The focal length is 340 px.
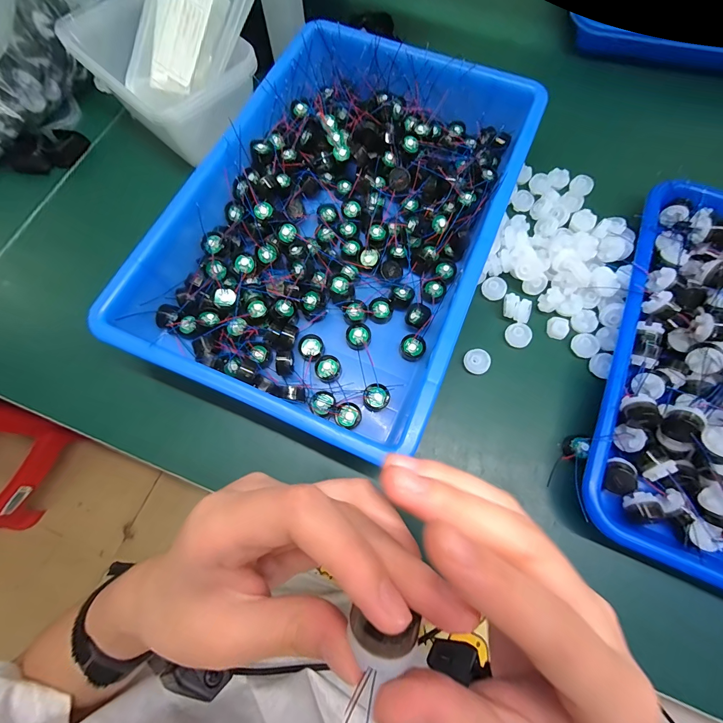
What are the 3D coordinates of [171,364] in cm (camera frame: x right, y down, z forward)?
(-13.7, 0.2, 24.6)

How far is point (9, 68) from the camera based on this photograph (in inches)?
12.94

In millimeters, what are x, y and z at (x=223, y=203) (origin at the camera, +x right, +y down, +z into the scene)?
(-123, -141, 304)

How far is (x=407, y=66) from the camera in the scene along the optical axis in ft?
1.085

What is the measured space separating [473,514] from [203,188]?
0.309 m

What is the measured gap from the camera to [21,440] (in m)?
1.038

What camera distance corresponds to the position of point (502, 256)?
0.998 feet

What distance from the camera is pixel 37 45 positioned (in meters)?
0.340

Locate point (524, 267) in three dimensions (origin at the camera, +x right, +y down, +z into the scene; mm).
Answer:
(141, -81, 295)

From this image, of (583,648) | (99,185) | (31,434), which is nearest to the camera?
(583,648)

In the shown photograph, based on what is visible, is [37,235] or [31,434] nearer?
[37,235]

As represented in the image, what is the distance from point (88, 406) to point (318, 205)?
428 mm

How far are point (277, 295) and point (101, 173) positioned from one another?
288 millimetres

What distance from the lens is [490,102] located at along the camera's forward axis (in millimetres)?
330

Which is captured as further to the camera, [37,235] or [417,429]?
[37,235]

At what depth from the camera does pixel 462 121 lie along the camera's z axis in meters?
0.352

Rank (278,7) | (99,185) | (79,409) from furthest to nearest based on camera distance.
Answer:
(79,409) > (99,185) > (278,7)

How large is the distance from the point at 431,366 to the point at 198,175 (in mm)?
241

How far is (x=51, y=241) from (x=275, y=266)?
10.44 inches

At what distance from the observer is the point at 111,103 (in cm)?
40.3

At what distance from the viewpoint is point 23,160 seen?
0.359m

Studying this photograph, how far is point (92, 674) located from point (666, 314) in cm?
46.3

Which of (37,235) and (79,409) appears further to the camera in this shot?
(79,409)
